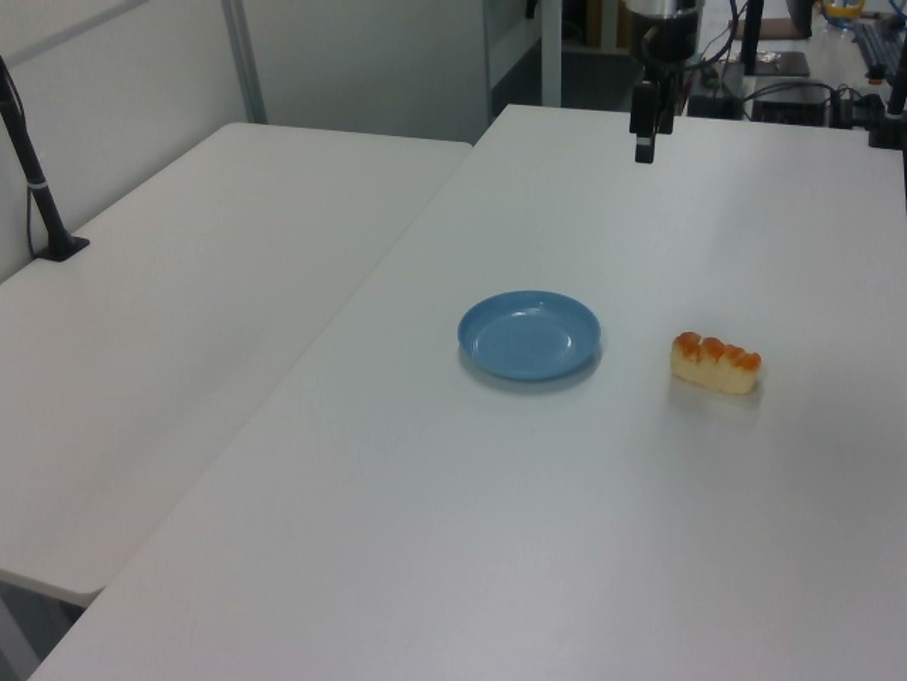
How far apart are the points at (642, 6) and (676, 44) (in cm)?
5.8
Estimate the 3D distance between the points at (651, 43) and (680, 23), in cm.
3.7
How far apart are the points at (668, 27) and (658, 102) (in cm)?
9.0
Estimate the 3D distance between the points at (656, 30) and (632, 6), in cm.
4.0
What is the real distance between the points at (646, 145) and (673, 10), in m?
0.152
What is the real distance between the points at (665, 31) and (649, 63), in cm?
3.9
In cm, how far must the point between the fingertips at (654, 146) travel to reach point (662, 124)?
4.5
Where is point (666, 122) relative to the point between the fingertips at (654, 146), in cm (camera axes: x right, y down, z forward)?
2.1, -3.5, 2.1
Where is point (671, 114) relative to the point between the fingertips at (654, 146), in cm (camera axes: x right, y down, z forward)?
2.4, -4.4, 1.2
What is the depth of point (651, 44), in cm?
97.2
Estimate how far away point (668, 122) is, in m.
1.098
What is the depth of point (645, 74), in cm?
99.4
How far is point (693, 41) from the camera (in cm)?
98.1
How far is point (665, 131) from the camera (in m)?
1.106
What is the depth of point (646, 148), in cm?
102.2
